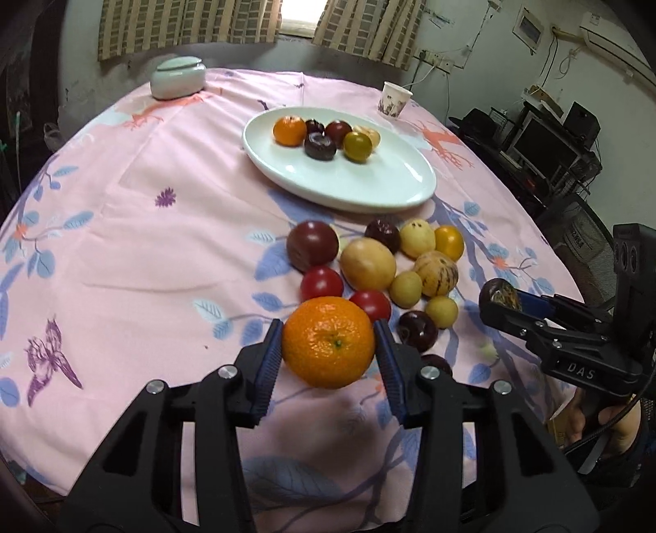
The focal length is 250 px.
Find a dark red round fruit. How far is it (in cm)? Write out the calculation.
Location: (312, 246)
Edges: (287, 254), (336, 234)
Apparent span = sqrt((336 - 287)^2 + (254 - 234)^2) = 53 px
Actual span: about 4.0 cm
Depth = focal length * actual span / apparent span = 250 * 4.0 / 53 = 18.9 cm
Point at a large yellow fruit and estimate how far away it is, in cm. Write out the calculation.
Location: (367, 263)
Edges: (339, 262), (396, 265)
Apparent span = sqrt((396 - 339)^2 + (265 - 262)^2) = 57 px
Actual span: about 4.4 cm
Depth = focal length * actual span / apparent span = 250 * 4.4 / 57 = 19.3 cm
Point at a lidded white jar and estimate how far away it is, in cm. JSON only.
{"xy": [176, 77], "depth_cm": 35.4}
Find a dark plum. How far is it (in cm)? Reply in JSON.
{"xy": [417, 329], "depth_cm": 16.7}
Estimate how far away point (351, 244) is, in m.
0.19
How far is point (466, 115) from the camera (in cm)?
108.7
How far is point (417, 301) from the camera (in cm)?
18.8
